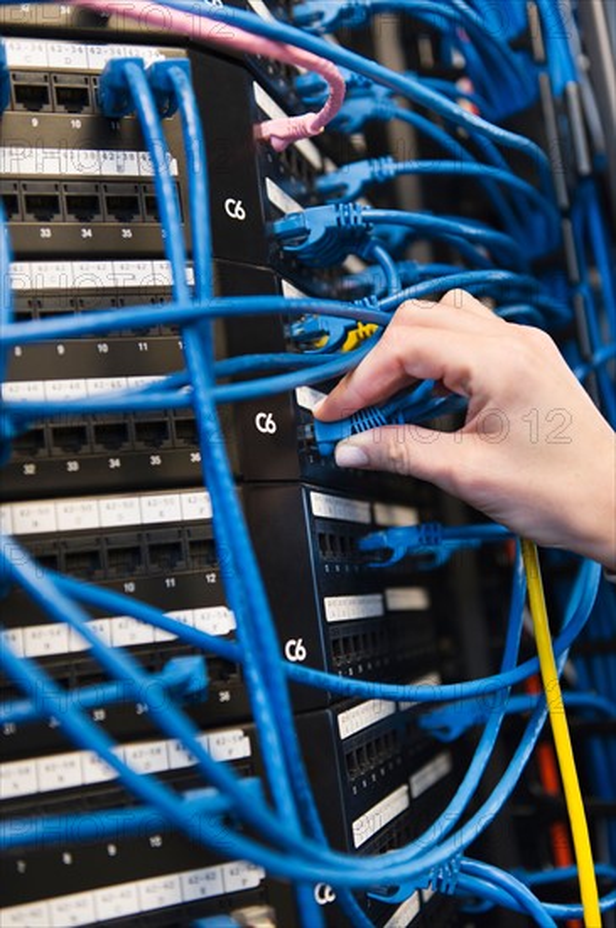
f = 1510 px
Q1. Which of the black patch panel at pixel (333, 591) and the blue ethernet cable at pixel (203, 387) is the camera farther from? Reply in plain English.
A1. The black patch panel lies farther out.

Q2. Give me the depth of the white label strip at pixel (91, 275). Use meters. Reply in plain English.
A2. Around 0.597 m.

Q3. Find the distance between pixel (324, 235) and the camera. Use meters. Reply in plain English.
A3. Depth: 0.646 m.

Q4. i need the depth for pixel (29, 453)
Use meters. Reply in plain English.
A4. Roughly 0.584 m.

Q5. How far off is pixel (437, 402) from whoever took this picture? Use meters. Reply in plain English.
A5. That's 0.651 m.

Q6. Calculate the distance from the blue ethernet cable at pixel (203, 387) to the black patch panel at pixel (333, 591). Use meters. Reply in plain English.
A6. It comes to 0.144 m.

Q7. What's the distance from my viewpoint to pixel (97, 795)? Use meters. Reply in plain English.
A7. Maybe 0.573 m.

